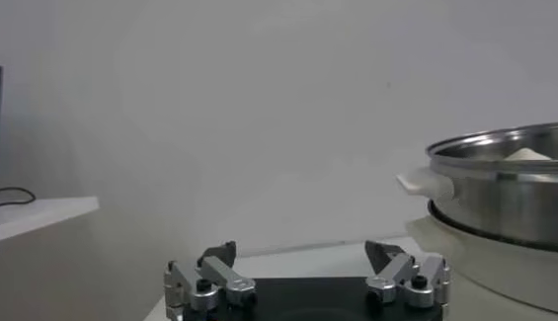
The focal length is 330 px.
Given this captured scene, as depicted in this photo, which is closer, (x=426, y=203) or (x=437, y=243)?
(x=437, y=243)

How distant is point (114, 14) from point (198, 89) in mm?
228

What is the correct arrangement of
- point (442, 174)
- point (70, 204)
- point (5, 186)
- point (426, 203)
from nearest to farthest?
point (442, 174), point (70, 204), point (426, 203), point (5, 186)

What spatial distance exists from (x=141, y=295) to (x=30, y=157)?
405mm

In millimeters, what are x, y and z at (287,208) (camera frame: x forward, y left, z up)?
(709, -20, -106)

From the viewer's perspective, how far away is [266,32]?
66.0 centimetres

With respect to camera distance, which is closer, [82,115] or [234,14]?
[234,14]

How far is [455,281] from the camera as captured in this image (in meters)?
0.342

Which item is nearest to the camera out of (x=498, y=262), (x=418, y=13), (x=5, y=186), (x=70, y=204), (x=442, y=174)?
(x=498, y=262)

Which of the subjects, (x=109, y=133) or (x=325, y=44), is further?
(x=109, y=133)

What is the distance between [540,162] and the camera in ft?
0.795

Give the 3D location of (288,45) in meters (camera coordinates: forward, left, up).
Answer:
(0.660, -0.020, 0.230)

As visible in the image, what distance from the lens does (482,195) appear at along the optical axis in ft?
0.939

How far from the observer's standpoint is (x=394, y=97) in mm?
659

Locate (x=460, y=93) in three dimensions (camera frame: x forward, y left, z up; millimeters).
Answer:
(649, -367, 135)

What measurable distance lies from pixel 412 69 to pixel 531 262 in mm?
475

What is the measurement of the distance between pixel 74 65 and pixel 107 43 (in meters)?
0.087

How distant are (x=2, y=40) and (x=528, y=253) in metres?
0.967

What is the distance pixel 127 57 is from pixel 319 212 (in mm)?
522

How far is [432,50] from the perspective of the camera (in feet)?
2.102

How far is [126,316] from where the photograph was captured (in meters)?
0.777

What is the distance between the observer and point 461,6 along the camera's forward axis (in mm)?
625

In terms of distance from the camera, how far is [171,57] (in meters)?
0.681
